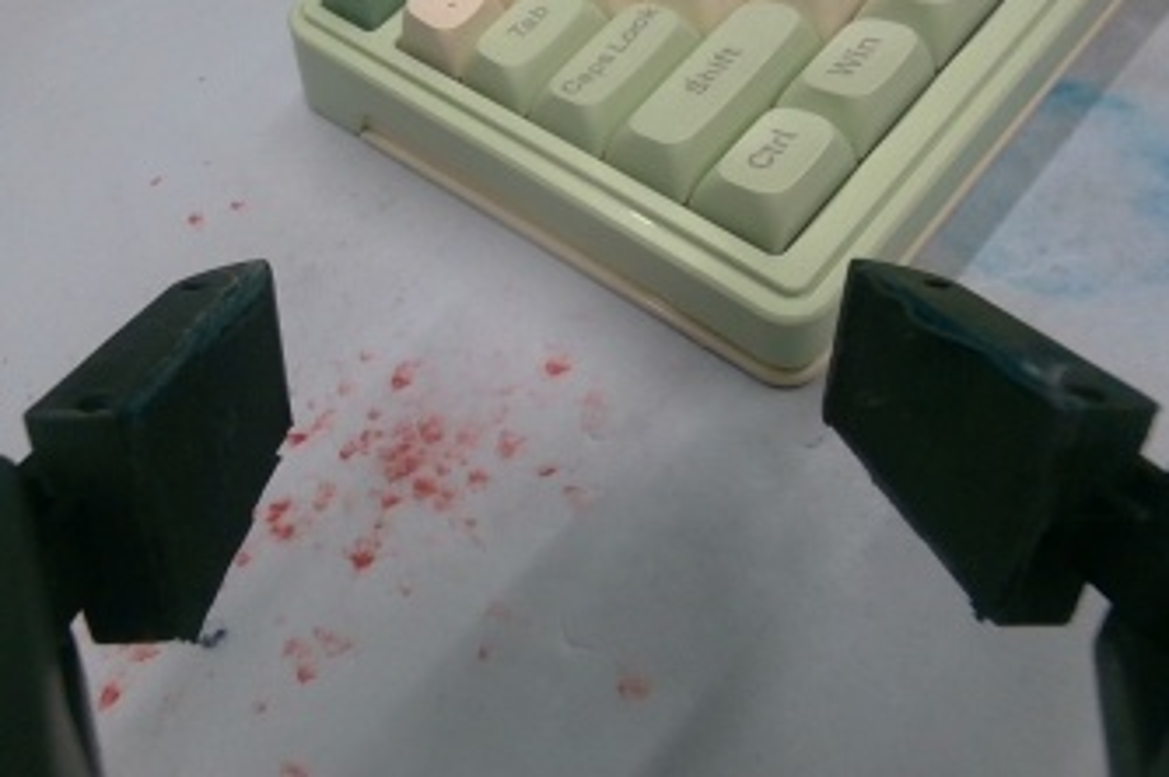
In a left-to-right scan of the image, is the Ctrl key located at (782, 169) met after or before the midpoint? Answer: After.
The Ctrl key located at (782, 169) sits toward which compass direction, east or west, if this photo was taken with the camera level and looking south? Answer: West.
